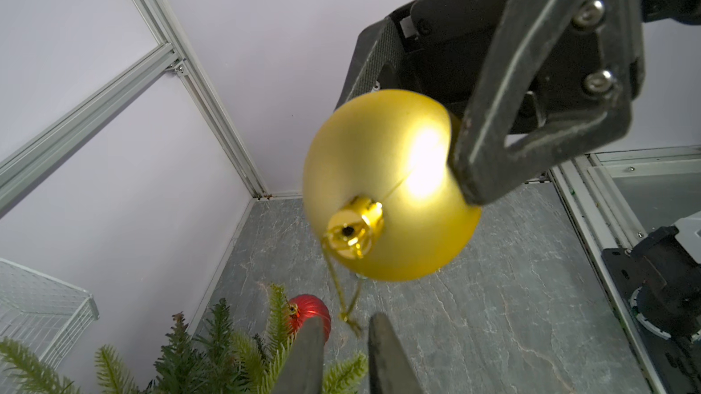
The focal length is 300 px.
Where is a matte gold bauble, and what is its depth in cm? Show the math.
Position in the image: (393, 220)
Endpoints: (305, 208), (451, 170)
Span in pixels = √((451 - 305)² + (208 - 170)²) = 151 px
Actual span ≈ 3.8 cm
Distance from the camera = focal length × actual span / span in pixels = 300 × 3.8 / 151 = 7.5 cm
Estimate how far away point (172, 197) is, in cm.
60.7
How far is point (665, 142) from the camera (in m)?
0.594
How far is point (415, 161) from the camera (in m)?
0.069
